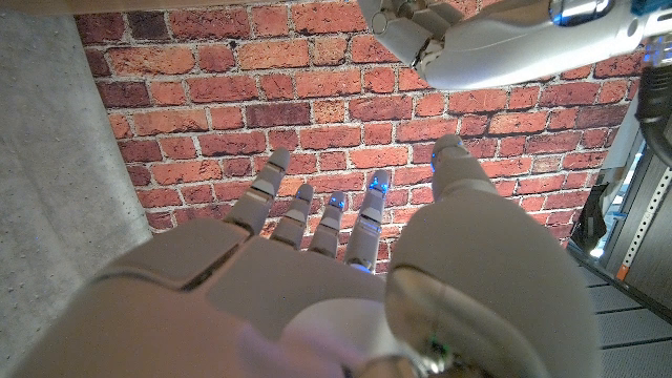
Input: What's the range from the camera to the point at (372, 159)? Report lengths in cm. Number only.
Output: 72.7
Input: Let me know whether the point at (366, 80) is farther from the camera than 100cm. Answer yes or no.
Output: No.
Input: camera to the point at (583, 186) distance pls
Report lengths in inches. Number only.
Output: 32.9
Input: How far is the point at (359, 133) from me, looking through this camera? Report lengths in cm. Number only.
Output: 69.4
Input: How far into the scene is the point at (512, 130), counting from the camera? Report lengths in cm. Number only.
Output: 73.2
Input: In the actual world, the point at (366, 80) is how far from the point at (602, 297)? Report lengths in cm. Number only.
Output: 229.8
